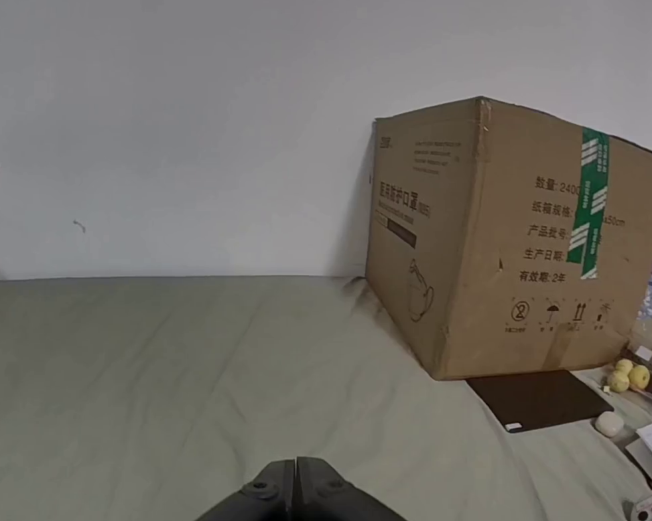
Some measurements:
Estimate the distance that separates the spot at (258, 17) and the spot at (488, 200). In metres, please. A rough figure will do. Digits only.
0.86

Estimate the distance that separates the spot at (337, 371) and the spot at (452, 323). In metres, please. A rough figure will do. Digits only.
0.22

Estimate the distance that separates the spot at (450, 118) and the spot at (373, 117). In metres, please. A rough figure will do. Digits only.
0.51

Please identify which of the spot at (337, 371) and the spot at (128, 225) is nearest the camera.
spot at (337, 371)

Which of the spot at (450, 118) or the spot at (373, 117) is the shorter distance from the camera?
spot at (450, 118)

